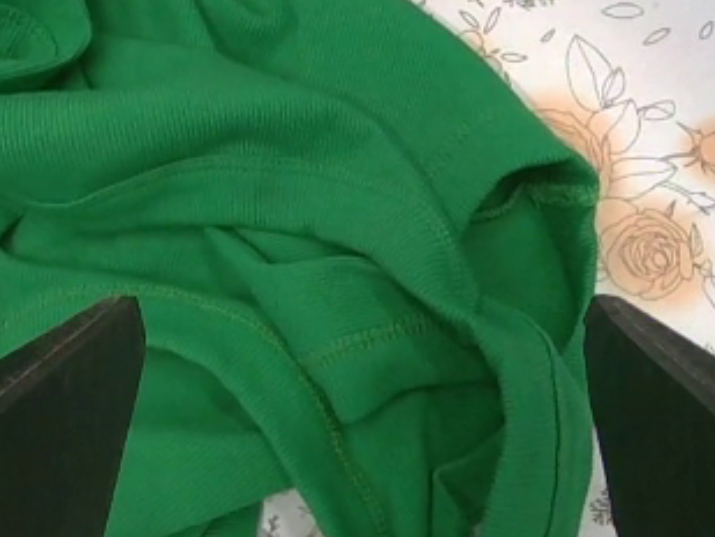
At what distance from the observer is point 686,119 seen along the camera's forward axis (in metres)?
0.274

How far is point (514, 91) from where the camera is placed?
287mm

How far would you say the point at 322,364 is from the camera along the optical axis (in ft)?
0.841

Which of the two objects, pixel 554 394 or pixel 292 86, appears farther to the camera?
pixel 292 86

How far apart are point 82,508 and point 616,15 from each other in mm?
228

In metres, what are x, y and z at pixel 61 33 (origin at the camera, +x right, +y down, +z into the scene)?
(-0.093, -0.073, 0.280)

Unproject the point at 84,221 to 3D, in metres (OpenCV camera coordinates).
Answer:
(-0.084, -0.015, 0.279)

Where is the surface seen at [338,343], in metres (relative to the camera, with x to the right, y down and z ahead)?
(-0.005, 0.021, 0.256)

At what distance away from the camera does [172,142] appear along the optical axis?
0.262 metres

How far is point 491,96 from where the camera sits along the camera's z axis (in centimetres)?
26.6

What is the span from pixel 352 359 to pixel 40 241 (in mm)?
113

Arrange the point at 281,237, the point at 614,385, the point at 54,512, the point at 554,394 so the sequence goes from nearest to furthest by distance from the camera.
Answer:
the point at 54,512
the point at 614,385
the point at 554,394
the point at 281,237

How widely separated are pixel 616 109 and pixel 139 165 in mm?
146

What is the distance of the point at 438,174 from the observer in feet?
0.861

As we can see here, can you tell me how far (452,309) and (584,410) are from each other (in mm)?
49

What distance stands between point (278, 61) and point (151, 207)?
60mm

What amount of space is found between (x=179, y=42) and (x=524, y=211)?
0.121 m

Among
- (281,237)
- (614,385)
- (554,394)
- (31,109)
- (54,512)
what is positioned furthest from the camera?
(281,237)

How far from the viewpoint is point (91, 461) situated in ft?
0.410

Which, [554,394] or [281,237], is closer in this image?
[554,394]

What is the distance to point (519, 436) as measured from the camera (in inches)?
8.71

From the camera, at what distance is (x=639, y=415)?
12.0cm

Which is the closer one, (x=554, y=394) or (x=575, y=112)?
(x=554, y=394)
